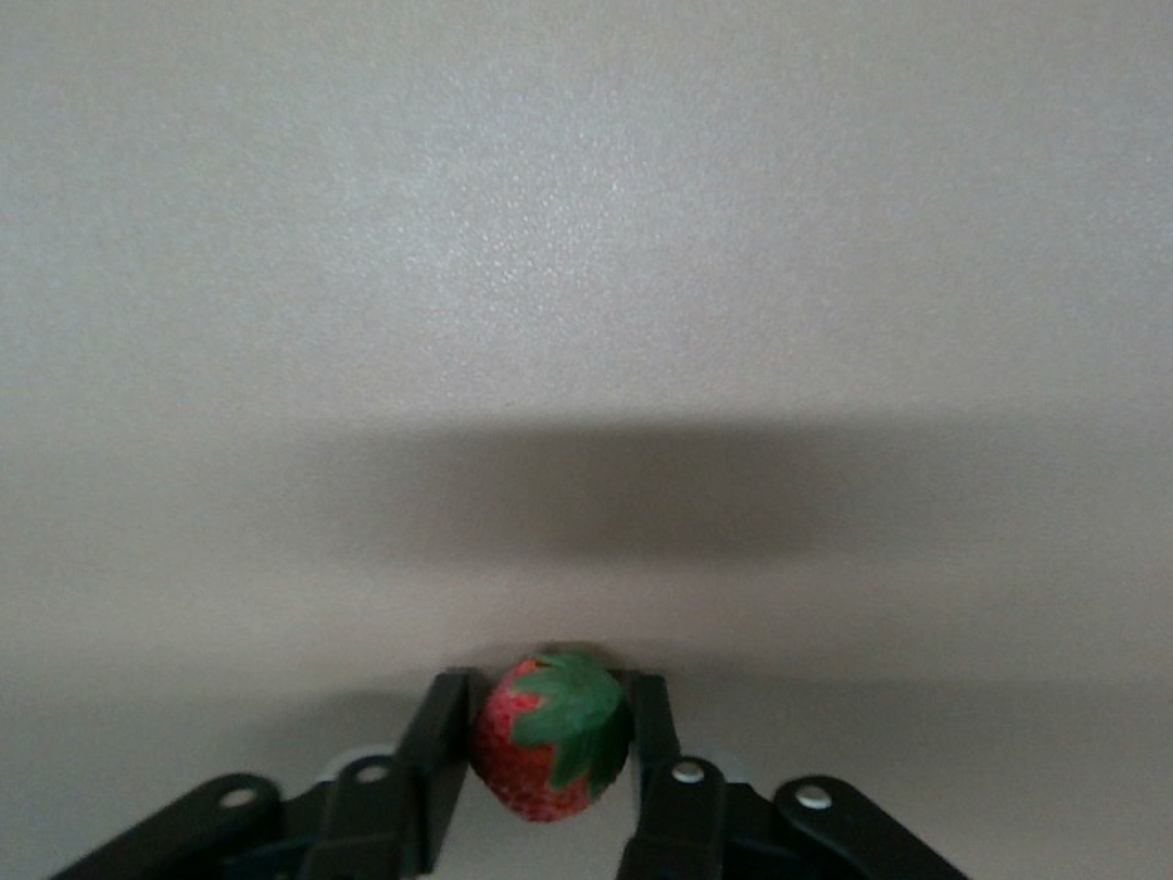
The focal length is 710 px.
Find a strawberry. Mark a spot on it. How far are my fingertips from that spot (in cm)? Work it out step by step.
Where the fingertips would meet: at (547, 716), depth: about 16.4 cm
Strawberry: at (552, 728), depth: about 13.6 cm
Forward = object depth - fingertip depth = 13.6 - 16.4 = -2.8 cm
Right of the fingertips: about 0.3 cm
Down from the fingertips: about -0.8 cm
Total distance = sqrt(forward^2 + right^2 + down^2) = sqrt((-2.8)^2 + 0.3^2 + (-0.8)^2) = 2.9 cm
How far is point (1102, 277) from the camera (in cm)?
14.1
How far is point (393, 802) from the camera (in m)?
0.108
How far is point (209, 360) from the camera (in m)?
0.148
